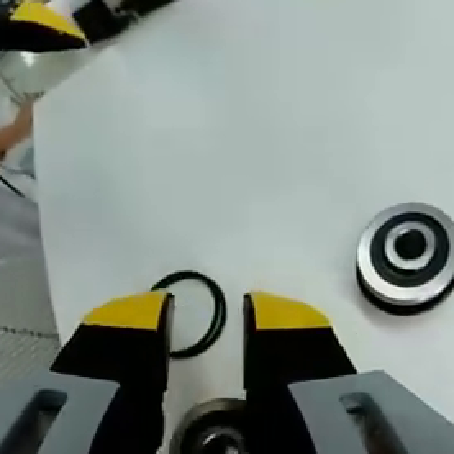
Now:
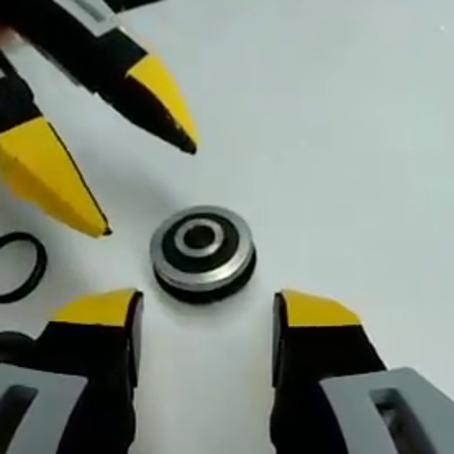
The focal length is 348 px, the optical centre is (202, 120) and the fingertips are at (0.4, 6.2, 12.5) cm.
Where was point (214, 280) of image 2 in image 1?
[428, 291]
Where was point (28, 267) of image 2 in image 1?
[208, 310]
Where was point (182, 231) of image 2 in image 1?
[392, 239]
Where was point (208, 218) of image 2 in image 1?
[416, 220]
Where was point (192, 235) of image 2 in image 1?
[403, 243]
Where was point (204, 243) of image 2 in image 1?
[417, 251]
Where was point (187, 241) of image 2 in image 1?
[399, 251]
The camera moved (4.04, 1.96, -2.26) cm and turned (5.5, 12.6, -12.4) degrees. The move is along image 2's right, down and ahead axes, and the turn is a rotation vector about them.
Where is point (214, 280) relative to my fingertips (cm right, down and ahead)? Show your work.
Same point in image 1: (428, 291)
Lens distortion: too large to triangulate
Depth ≈ 11.8 cm
Right of the camera ≈ 0.4 cm
Down from the camera ≈ 5.8 cm
Offset = (right, down, depth) - fingertips = (0.4, 5.8, 11.8) - (0.4, 6.2, 12.5) = (0.0, -0.4, -0.7) cm
Would closing now pinch that exact spot? yes
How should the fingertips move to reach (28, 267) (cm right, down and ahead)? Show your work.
Same point in image 1: (208, 310)
Lens distortion: noticeable, but triangulation still works here
Without the rotation = (208, 310) rotated by (-5.5, -12.6, 12.4) degrees = (80, 351)
Disparity in y = 351 - 267 = 84 px
Pixels from centre = 351 - 120 = 231 px
Depth = (focal length * move down - pixels from centre * move ahead) / disparity = (348 * 1.96 - 231 * (-2.26)) / 84 = (682.08 - (-522.06)) / 84 = 1204.14 / 84 = 14.3 cm
Right of the camera ≈ -8.5 cm
Down from the camera ≈ 7.2 cm
Offset = (right, down, depth) - fingertips = (-8.5, 7.2, 14.3) - (0.4, 6.2, 12.5) = (-8.9, 1.0, 1.8) cm
Would closing now pinch that exact spot? no
